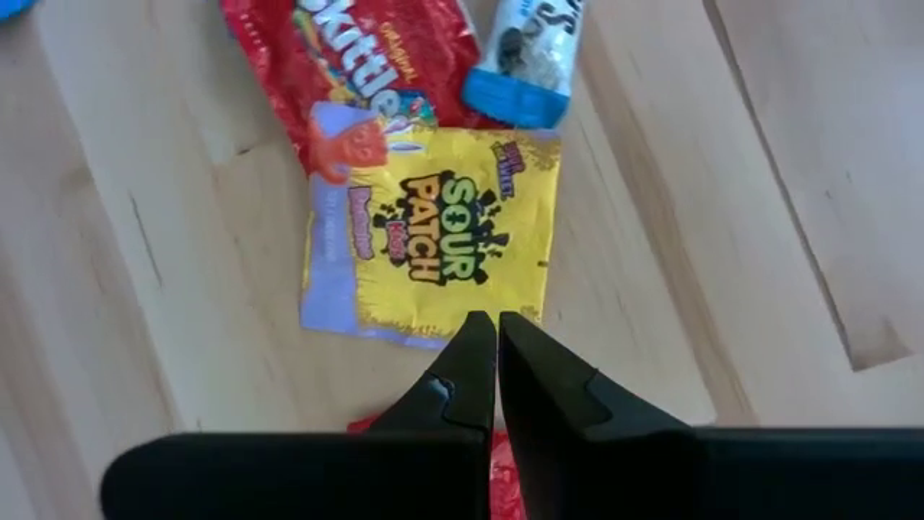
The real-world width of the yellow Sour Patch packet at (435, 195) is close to 8 centimetres.
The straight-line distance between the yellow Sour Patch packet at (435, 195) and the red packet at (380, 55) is 5 centimetres.
